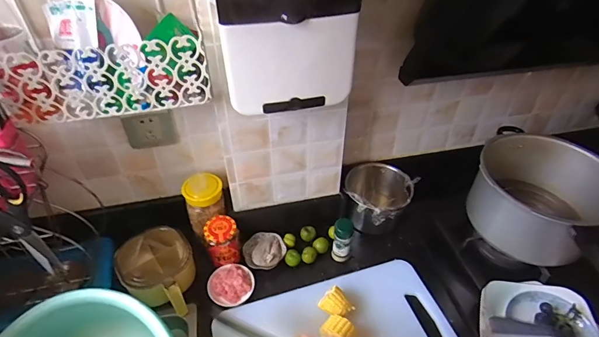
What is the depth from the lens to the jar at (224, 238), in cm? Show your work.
Edge pixels: (221, 214), (221, 266)
Real size across the line of sight ≈ 11.1 cm
Size in pixels = 266 − 214 = 52 px
Focal length ≈ 370 px
Depth = focal length × real size / size in pixels = 370 × 11.1 / 52 = 79.0 cm
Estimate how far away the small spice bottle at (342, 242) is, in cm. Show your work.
Edge pixels: (345, 217), (340, 262)
Real size across the line of sight ≈ 9.9 cm
Size in pixels = √((345 − 340)² + (262 − 217)²) = 45 px
Depth = focal length × real size / size in pixels = 370 × 9.9 / 45 = 81.4 cm
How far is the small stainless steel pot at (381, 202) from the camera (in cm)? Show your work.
Edge pixels: (344, 179), (420, 179)
Real size across the line of sight ≈ 18.5 cm
Size in pixels = 420 − 344 = 76 px
Depth = focal length × real size / size in pixels = 370 × 18.5 / 76 = 90.1 cm
